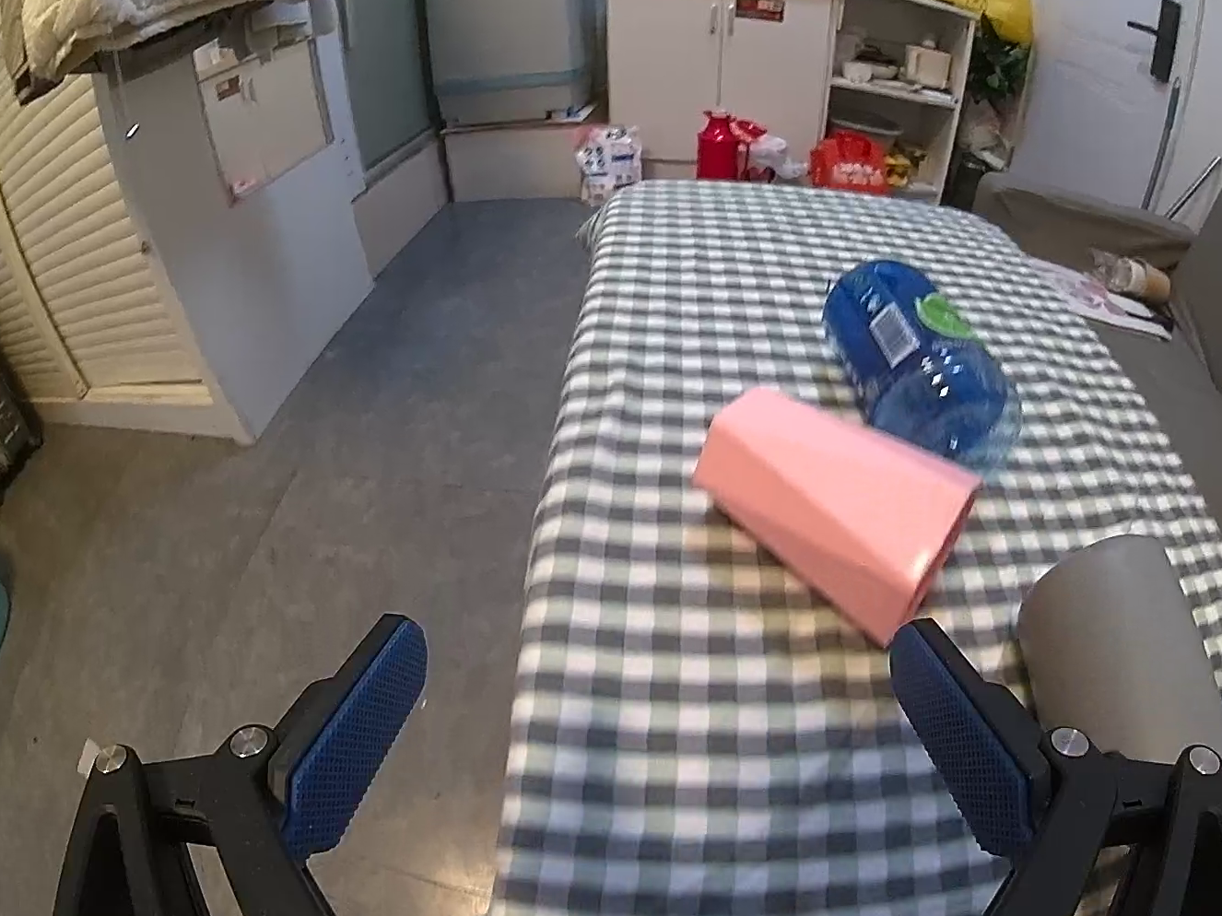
Between the pink hexagonal cup at (863, 513) and the blue bottle at (925, 381), the more distant from the lens is the blue bottle.
For the pink hexagonal cup at (863, 513), the width is 6 cm.
